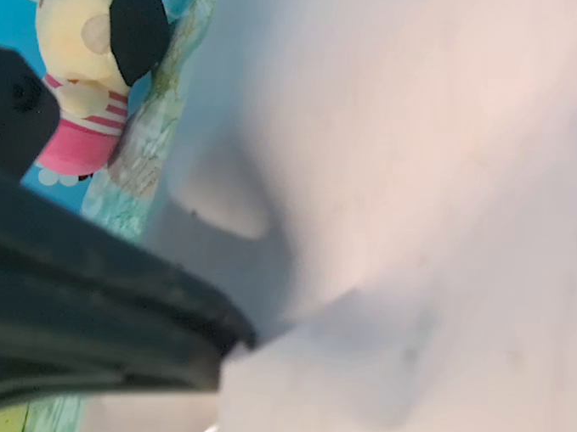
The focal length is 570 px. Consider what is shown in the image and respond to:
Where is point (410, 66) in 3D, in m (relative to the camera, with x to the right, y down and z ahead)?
(0.015, -0.017, 0.069)

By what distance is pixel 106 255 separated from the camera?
0.08m

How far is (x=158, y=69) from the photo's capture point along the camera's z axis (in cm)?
58.8

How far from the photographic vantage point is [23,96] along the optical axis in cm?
13.1

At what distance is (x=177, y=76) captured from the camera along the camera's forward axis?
51.4 centimetres

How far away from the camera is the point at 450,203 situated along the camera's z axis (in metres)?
0.06

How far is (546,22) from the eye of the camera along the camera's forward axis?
52 mm

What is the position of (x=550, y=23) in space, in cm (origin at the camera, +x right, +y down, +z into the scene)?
(2.6, -1.8, 5.2)

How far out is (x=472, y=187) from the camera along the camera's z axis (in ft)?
0.18

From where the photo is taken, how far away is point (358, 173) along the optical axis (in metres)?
0.07

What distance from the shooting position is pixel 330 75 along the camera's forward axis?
0.09 metres
